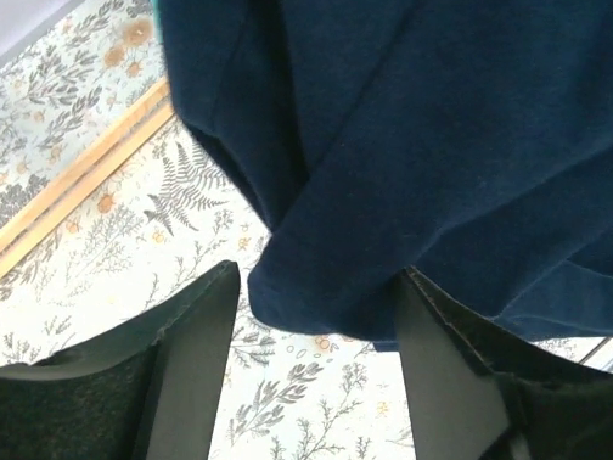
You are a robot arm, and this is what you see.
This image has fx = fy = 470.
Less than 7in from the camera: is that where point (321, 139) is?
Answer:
Yep
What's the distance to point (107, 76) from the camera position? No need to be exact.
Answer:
Around 23in.
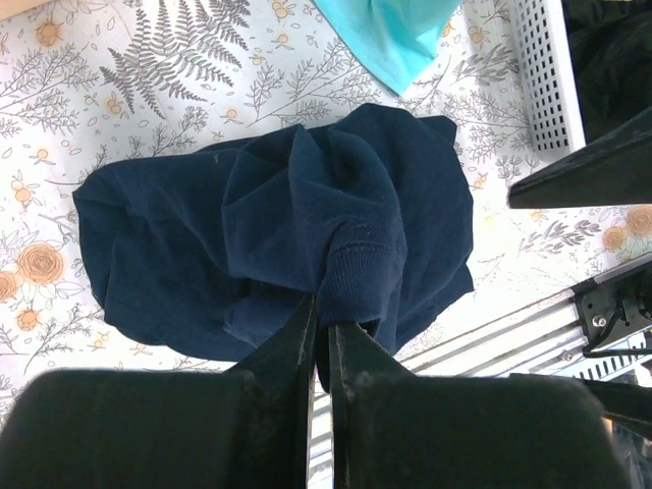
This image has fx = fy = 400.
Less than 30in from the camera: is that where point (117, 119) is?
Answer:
Yep
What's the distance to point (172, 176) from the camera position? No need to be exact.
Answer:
Around 12in.
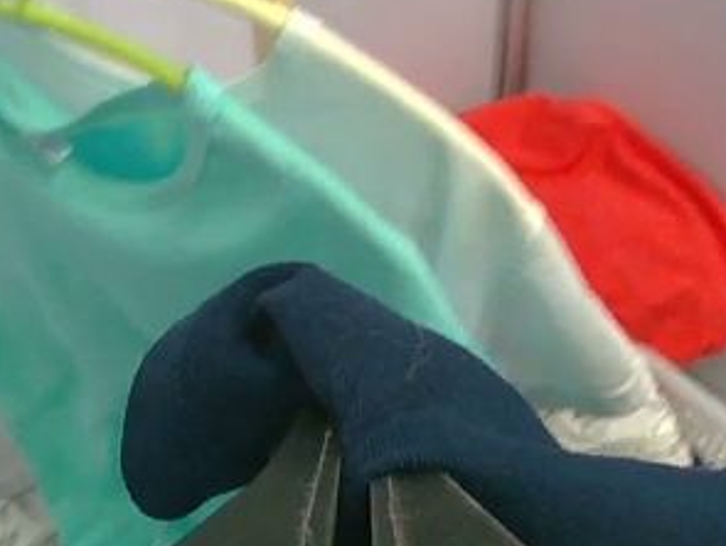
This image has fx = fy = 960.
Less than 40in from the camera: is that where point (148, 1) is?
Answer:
Yep
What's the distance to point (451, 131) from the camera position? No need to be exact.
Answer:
Around 17in.
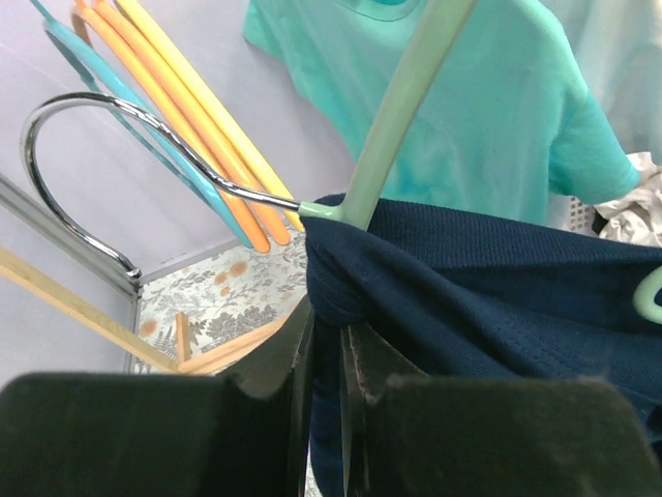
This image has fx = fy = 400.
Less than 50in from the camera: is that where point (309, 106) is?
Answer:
Yep
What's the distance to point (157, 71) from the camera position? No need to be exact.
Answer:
Around 10in.
